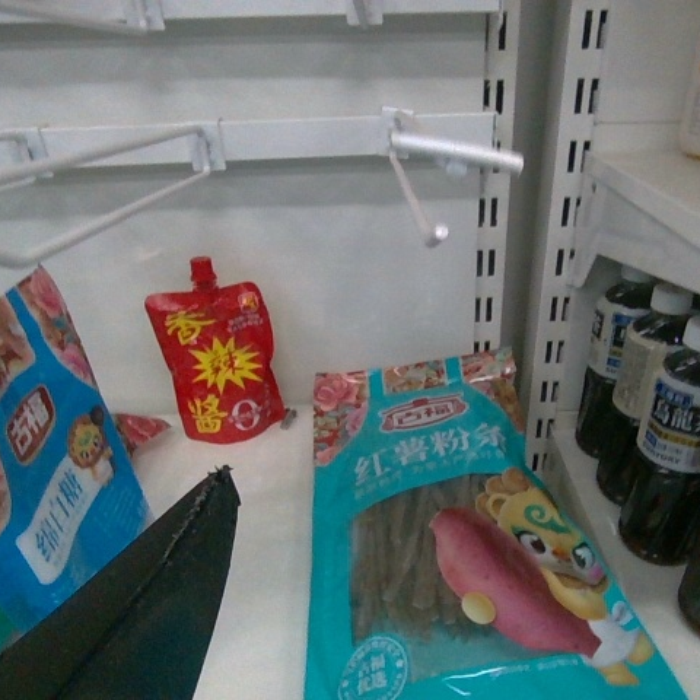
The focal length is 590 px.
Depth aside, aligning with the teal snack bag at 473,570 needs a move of 1.0 inches to the right and 8.7 inches down.
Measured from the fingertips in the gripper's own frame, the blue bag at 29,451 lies 8.2 inches to the left, 4.6 inches down and 6.4 inches forward.
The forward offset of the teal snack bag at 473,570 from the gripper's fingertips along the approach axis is 6.7 inches.
